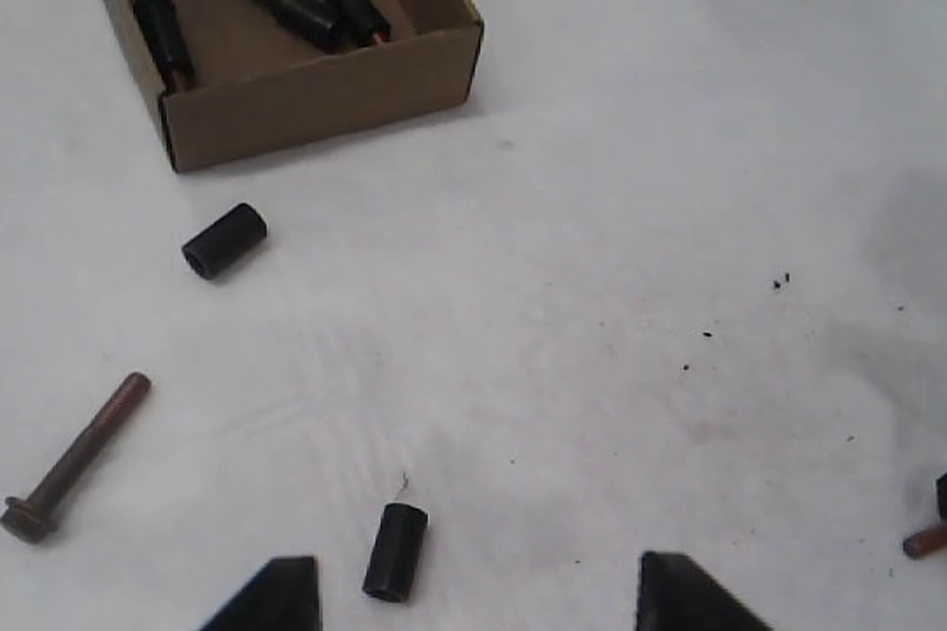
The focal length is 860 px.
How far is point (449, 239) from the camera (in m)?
0.40
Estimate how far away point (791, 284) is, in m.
0.42
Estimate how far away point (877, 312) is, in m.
0.42
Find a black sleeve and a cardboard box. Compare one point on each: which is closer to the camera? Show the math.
Black sleeve: pixel (397, 551), depth ≈ 31.7 cm
Cardboard box: pixel (318, 86), depth ≈ 38.0 cm
Depths: 31.7 < 38.0
Answer: black sleeve
